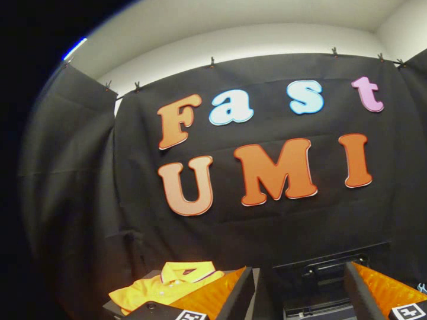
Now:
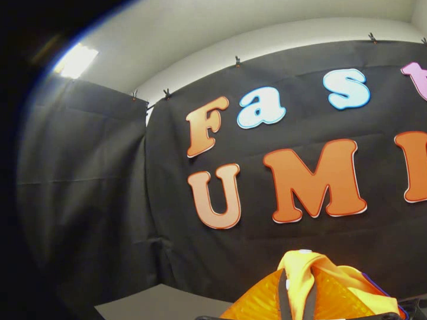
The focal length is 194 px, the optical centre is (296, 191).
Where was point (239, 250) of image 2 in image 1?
[212, 233]
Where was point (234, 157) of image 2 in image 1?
[206, 150]
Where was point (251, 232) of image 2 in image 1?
[221, 215]
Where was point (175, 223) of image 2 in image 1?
[146, 213]
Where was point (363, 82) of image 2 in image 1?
[319, 92]
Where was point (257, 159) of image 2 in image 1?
[227, 152]
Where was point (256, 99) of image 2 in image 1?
[228, 99]
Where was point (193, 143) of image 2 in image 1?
[165, 136]
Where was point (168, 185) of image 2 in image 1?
[136, 176]
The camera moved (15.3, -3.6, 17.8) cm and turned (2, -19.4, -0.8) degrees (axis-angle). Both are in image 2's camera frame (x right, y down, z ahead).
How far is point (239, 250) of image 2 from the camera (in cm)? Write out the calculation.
In image 1: (212, 233)
Lens distortion: too large to triangulate
Depth ≈ 84.6 cm
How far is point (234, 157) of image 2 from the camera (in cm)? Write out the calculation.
In image 1: (206, 150)
Lens distortion: too large to triangulate
Depth ≈ 85.2 cm
